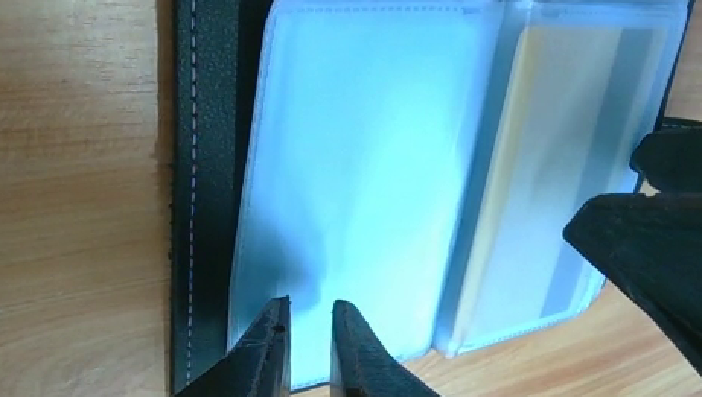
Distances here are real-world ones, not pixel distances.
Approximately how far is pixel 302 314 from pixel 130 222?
0.047m

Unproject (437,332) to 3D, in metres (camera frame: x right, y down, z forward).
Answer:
(0.023, 0.037, 0.180)

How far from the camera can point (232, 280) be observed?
5.44 inches

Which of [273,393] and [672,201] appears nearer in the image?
[273,393]

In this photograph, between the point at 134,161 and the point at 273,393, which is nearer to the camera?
the point at 273,393

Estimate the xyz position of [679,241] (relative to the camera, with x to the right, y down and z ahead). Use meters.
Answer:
(0.069, 0.009, 0.142)

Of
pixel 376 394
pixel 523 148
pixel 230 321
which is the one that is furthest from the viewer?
pixel 523 148

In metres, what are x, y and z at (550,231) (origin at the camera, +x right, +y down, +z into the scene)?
(0.054, 0.009, 0.182)

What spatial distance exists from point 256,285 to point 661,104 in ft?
0.467

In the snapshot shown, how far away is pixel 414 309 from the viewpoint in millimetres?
171

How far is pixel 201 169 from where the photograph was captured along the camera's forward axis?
12.5 cm

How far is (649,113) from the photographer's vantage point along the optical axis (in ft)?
0.613

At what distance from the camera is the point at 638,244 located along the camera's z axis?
148 millimetres

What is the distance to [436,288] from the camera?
17.2 cm

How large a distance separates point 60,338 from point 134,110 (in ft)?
0.158

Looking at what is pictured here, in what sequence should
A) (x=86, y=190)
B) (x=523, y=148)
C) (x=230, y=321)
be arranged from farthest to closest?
(x=523, y=148) > (x=230, y=321) > (x=86, y=190)

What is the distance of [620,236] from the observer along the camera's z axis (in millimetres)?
150

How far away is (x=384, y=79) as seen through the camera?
139 mm

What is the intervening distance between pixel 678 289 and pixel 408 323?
6.3 cm

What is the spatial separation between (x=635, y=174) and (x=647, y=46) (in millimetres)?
39

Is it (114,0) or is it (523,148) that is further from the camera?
(523,148)

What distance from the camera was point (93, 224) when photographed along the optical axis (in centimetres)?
12.1

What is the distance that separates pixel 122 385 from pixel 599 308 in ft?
0.594
